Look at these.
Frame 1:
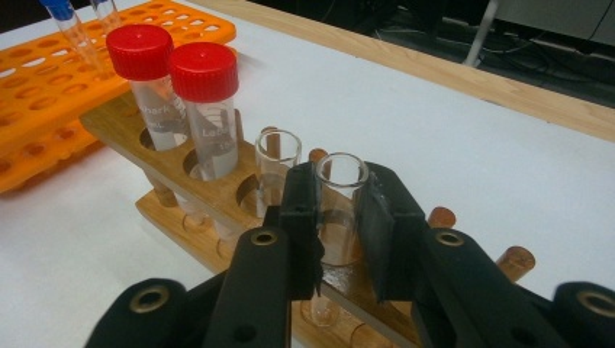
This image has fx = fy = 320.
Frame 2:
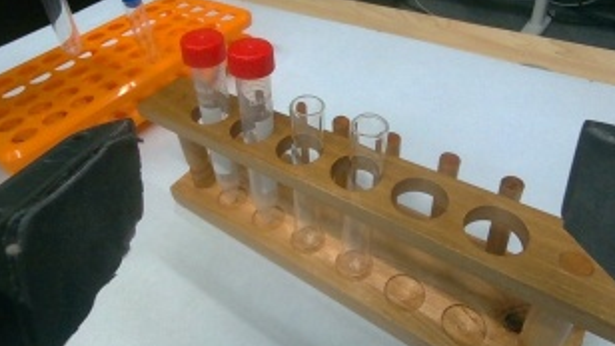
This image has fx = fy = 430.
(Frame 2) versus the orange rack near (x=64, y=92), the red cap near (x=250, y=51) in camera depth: closer
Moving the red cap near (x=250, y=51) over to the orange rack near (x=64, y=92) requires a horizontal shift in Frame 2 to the left.
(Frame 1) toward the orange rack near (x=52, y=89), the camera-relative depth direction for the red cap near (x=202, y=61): farther
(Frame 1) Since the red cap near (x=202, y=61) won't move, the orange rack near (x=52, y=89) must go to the right in the image to meet it.
